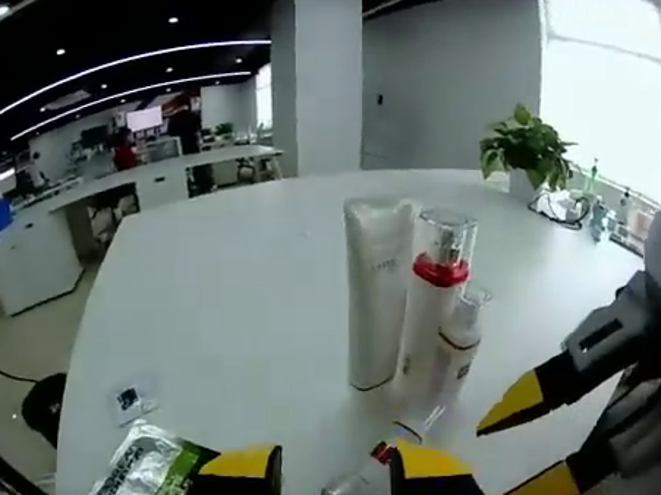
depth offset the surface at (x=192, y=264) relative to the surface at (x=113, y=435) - 0.328 m
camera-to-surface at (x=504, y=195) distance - 1.079 m
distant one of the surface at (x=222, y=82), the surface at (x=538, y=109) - the surface at (x=222, y=82)
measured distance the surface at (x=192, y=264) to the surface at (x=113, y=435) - 0.361 m
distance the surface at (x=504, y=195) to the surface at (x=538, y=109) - 1.580 m
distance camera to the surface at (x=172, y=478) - 0.173 m
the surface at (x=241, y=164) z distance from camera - 4.619 m
